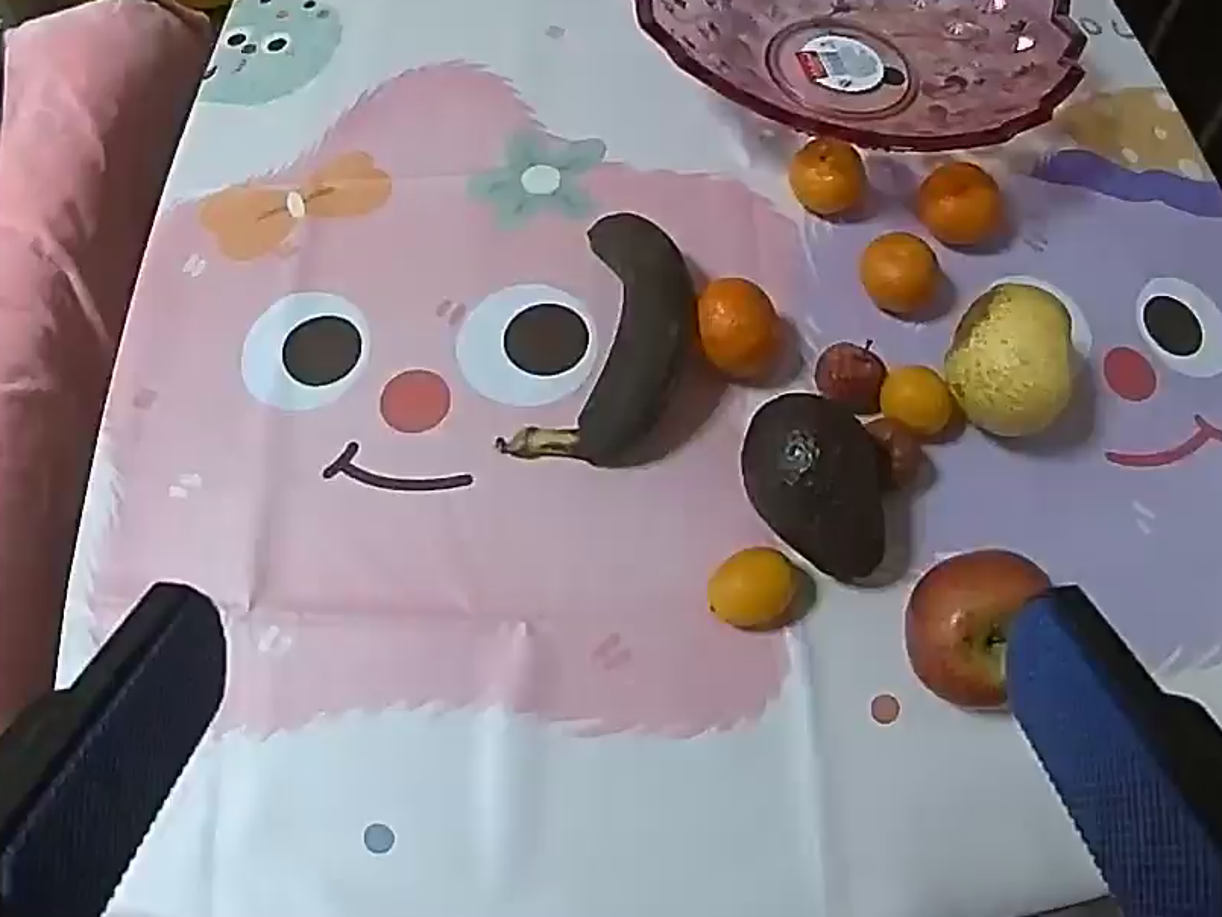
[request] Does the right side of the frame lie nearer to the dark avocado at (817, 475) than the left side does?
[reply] Yes.
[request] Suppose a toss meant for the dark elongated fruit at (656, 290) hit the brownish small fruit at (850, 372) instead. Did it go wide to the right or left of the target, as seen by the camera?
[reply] Right.
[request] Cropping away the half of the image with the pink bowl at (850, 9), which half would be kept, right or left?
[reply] Left.
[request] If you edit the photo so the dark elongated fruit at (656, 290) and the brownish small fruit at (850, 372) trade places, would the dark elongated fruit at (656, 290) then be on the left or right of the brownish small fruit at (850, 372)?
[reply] Right.
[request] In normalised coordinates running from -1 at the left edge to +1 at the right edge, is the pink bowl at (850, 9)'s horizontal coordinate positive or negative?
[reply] Positive.
